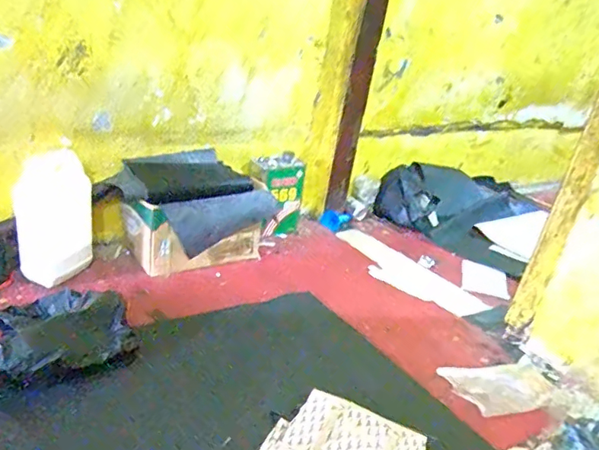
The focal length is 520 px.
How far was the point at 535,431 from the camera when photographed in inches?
44.90

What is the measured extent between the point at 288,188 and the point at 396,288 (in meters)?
0.502

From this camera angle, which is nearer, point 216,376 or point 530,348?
point 216,376

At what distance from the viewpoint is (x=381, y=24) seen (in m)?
1.987

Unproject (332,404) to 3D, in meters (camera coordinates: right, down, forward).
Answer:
(0.061, 0.349, 1.009)

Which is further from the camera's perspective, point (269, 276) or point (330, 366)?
point (269, 276)

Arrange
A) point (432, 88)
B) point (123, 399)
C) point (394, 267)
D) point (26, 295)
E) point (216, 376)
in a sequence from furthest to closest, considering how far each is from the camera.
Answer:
point (432, 88), point (394, 267), point (26, 295), point (216, 376), point (123, 399)

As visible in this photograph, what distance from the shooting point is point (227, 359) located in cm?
113.3

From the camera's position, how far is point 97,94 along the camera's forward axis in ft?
4.798

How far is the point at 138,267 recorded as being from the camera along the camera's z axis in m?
1.468

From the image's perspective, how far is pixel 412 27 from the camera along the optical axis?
6.869ft

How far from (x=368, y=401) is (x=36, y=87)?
118.4 centimetres

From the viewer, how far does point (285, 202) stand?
1.876m

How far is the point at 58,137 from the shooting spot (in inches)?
57.47

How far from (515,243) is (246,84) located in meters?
1.344

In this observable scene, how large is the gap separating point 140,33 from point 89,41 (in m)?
0.156

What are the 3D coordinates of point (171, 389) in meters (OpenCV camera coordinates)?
(-0.268, 0.345, 1.043)

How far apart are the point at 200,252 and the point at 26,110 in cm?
64.5

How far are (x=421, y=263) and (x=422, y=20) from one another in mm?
927

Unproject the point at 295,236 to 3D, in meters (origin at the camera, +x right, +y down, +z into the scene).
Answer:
(-0.021, 0.045, 1.920)

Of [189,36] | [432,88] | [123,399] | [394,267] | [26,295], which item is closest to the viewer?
[123,399]

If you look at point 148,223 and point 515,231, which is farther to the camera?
point 515,231

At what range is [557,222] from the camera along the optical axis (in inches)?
52.92
